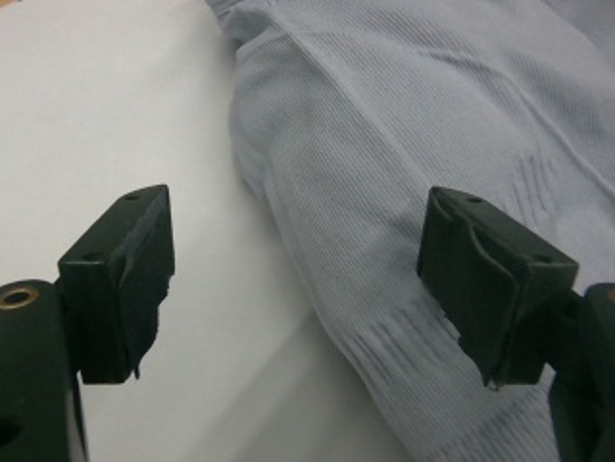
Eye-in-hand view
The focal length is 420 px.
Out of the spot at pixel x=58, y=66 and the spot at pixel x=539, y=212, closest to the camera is the spot at pixel x=539, y=212.
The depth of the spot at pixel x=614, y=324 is 6.8 centimetres.
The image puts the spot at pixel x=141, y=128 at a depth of 20.3 centimetres.
